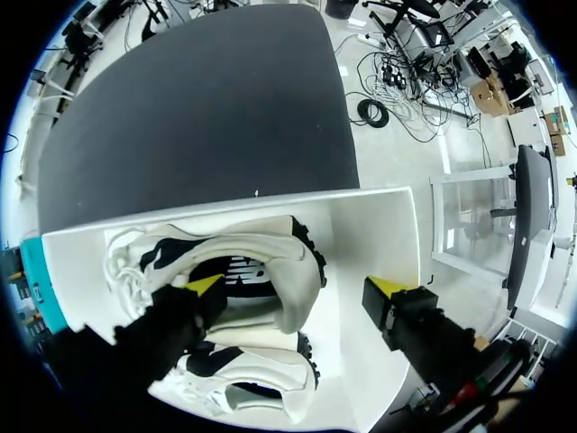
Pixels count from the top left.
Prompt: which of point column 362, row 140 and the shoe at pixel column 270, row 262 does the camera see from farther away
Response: Probably point column 362, row 140.

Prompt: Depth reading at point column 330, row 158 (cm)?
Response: About 21.2 centimetres.

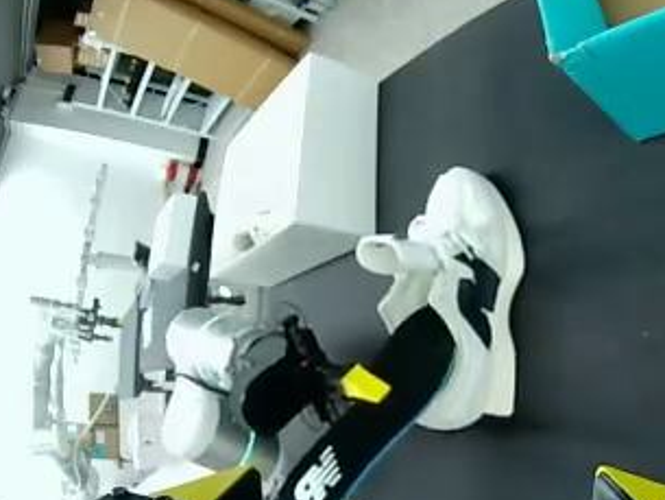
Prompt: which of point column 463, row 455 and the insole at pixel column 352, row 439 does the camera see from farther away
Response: Probably point column 463, row 455.

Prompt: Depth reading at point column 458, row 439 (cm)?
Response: About 48.5 centimetres.

